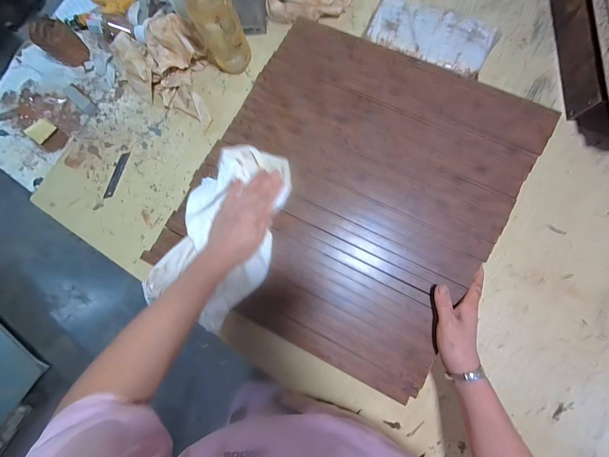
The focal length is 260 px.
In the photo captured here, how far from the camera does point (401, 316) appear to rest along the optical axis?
1.270 ft

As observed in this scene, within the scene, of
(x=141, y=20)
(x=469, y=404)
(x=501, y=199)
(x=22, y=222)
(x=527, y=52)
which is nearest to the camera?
(x=469, y=404)

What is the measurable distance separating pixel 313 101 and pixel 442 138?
22.0cm

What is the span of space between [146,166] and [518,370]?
756mm

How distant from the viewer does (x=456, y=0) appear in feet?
1.695

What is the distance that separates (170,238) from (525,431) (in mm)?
642

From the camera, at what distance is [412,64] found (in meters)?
0.436

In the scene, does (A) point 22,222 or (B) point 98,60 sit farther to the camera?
(A) point 22,222

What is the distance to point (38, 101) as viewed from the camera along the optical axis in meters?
0.569

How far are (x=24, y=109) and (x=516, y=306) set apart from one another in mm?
1053

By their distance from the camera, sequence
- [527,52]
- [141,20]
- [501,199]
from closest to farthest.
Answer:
[501,199]
[527,52]
[141,20]

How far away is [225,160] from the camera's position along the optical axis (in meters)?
0.414

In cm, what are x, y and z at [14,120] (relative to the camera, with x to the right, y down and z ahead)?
(-63.6, -23.7, 56.6)

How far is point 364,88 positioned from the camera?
438mm

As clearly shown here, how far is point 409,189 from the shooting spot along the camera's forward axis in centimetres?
41.0

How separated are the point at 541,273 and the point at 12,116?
1.099m

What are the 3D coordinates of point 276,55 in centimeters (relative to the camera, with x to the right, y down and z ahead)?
(-5.0, -30.7, 46.0)

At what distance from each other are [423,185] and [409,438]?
1.334 ft

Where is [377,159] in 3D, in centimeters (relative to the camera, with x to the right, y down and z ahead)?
(11.9, -11.2, 41.9)

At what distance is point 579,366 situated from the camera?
0.414m

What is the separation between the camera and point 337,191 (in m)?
0.414

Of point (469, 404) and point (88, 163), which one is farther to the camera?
point (88, 163)

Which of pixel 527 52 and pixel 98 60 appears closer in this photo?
pixel 527 52
